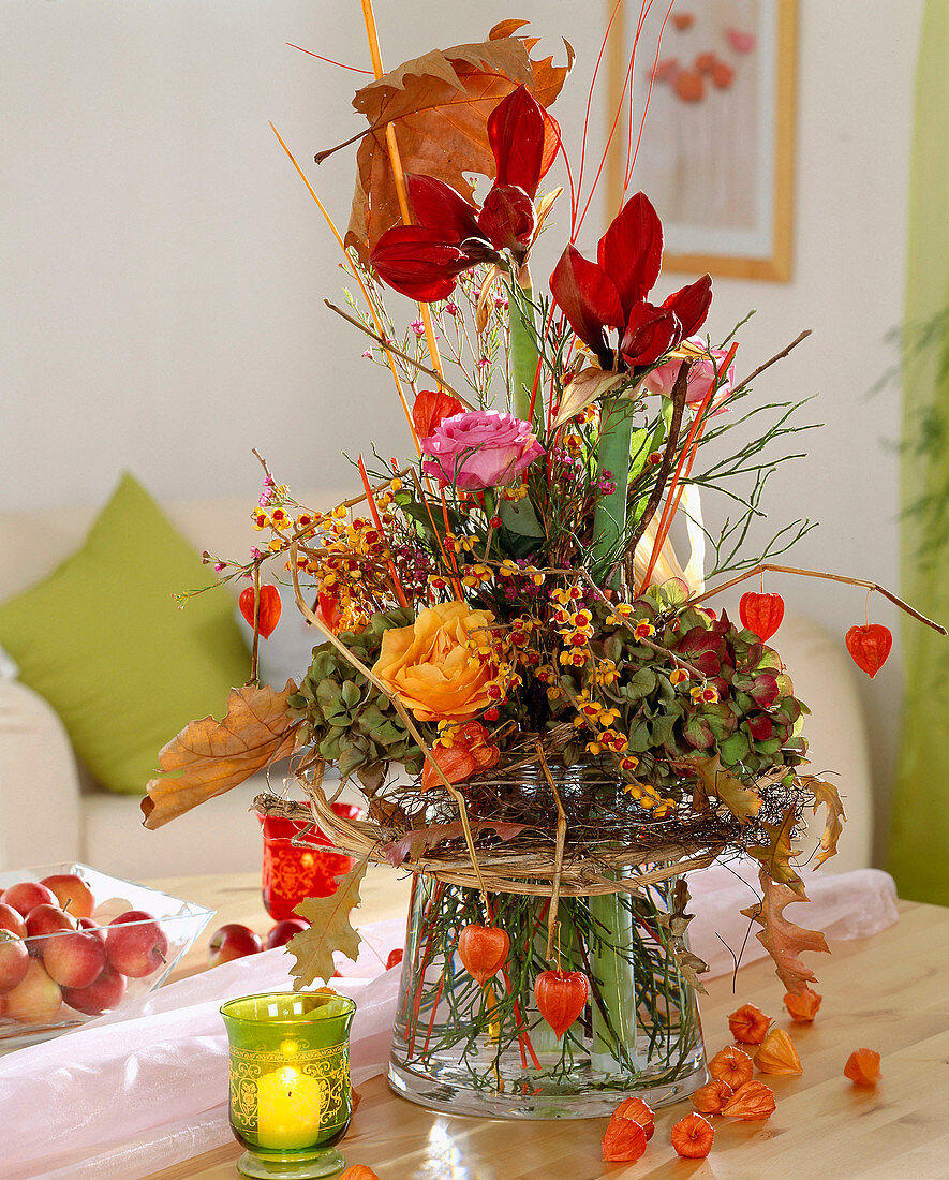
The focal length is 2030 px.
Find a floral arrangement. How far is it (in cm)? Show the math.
Position in the image: (532, 608)
Endpoints: (490, 38), (565, 1078)
Apparent size = sqrt((565 - 490)^2 + (1078 - 38)^2) = 1043 px
Real size ≈ 60.1 cm
Depth = focal length * real size / apparent size = 2030 * 60.1 / 1043 = 117.0 cm
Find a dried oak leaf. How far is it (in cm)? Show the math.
Position in the image: (442, 120)
Endpoints: (345, 236), (534, 40)
Apparent size = sqrt((534 - 345)^2 + (236 - 40)^2) = 272 px
Real size ≈ 15.7 cm
Depth = focal length * real size / apparent size = 2030 * 15.7 / 272 = 117.2 cm
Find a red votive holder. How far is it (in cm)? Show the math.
Position in the image: (300, 863)
Endpoints: (267, 911), (341, 804)
Apparent size = sqrt((341 - 267)^2 + (911 - 804)^2) = 130 px
Real size ≈ 9.9 cm
Depth = focal length * real size / apparent size = 2030 * 9.9 / 130 = 154.6 cm
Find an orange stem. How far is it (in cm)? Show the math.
Position in the image: (362, 285)
Endpoints: (272, 126), (421, 451)
Apparent size = sqrt((421 - 272)^2 + (451 - 126)^2) = 358 px
Real size ≈ 19.9 cm
Depth = focal length * real size / apparent size = 2030 * 19.9 / 358 = 112.8 cm
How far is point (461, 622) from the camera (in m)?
1.131
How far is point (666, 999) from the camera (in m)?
1.204
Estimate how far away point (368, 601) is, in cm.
123.3
